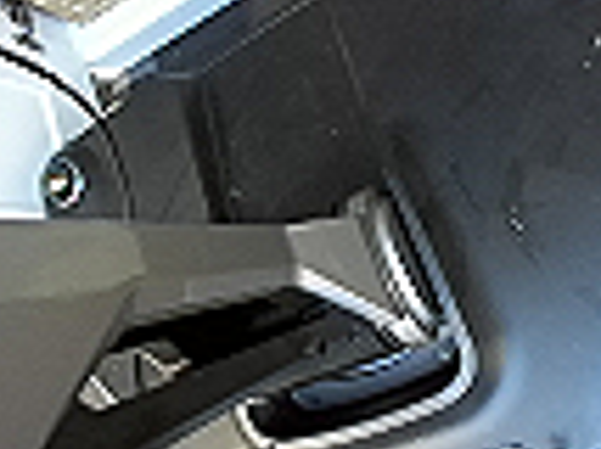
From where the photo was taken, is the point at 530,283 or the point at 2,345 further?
the point at 530,283

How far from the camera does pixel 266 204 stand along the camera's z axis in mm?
518

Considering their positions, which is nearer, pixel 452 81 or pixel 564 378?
pixel 564 378

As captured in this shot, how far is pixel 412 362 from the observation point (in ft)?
1.41

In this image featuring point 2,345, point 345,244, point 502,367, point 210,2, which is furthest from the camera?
point 210,2

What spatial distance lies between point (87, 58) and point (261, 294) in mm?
784

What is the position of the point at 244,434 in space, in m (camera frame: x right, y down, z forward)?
(-0.050, 0.192, 0.447)

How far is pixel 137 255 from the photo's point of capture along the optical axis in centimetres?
17.3

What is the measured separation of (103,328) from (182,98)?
45.7 cm

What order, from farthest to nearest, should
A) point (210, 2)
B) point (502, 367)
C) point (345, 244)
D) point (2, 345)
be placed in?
1. point (210, 2)
2. point (502, 367)
3. point (345, 244)
4. point (2, 345)

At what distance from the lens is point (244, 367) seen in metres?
0.21

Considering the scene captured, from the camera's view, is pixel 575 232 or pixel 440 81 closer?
pixel 575 232

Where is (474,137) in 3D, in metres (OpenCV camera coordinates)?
(0.146, -0.073, 0.400)

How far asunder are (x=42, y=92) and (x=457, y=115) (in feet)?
2.12

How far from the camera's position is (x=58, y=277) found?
5.66 inches

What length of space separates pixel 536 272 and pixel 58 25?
2.772 feet

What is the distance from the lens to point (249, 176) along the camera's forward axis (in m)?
0.54

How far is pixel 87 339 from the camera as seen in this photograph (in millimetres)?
143

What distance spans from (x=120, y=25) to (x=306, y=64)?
18.22 inches

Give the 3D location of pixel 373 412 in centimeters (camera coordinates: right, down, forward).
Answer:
(6.2, 15.9, 40.4)

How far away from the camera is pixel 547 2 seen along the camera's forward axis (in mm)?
386

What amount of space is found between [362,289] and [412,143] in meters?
0.18

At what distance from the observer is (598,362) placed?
0.33 m
